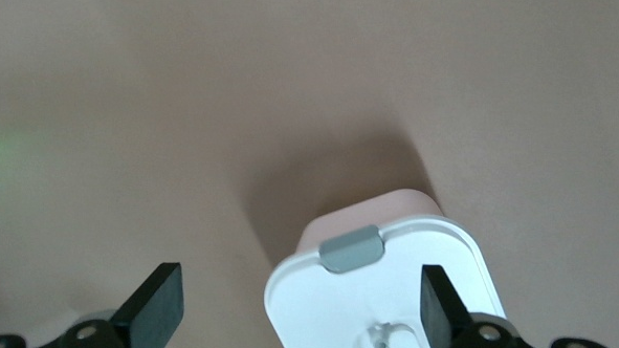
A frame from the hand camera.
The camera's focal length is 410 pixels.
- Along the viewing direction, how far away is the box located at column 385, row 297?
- about 426 mm
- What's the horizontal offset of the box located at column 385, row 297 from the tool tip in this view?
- right by 72 mm
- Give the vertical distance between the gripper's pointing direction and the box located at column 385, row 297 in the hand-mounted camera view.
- down by 134 mm
